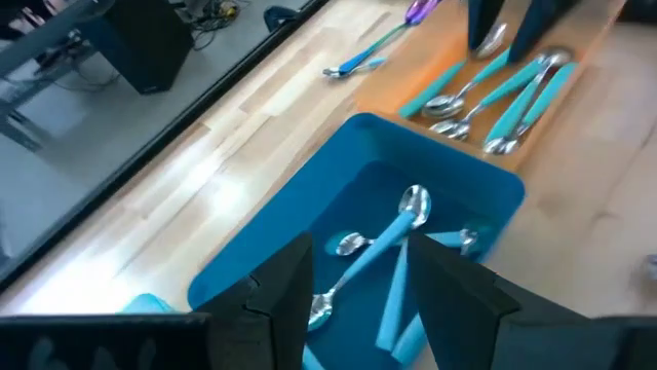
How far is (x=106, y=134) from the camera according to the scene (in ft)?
7.45

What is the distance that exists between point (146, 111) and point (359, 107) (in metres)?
2.30

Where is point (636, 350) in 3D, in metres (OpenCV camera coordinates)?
(0.033, 0.018, 0.036)

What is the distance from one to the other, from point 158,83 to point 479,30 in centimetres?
254.7

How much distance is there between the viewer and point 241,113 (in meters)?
0.53

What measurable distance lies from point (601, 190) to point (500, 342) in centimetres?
33.3

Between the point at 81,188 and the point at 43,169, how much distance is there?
529 mm

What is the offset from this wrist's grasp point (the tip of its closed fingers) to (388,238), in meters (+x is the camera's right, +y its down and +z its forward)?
(0.046, 0.030, 0.215)

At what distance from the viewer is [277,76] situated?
1.822 ft

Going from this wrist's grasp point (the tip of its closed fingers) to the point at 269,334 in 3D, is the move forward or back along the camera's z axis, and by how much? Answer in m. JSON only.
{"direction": "back", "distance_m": 0.053}

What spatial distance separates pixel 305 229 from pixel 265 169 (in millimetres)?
118

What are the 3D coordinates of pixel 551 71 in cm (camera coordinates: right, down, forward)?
(25.6, -13.6, 38.3)

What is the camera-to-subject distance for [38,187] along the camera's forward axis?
84.28 inches

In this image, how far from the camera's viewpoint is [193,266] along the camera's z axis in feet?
1.28

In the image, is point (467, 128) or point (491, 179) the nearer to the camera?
point (491, 179)

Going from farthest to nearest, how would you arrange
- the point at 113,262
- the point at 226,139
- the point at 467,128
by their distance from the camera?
1. the point at 226,139
2. the point at 113,262
3. the point at 467,128

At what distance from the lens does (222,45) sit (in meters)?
2.52

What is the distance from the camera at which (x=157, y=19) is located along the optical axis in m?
2.30

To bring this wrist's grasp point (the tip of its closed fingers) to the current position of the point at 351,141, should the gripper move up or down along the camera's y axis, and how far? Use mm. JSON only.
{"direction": "up", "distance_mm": 71}

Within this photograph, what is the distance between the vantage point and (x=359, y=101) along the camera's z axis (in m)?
0.46

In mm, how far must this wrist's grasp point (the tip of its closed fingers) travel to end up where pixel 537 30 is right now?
190

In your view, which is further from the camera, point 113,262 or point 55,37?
point 55,37

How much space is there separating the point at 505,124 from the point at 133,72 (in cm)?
254.0

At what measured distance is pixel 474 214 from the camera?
0.32 m

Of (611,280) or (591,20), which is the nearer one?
(611,280)

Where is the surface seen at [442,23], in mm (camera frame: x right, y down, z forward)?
(171, -253, 506)

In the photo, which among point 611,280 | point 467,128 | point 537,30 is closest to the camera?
point 537,30
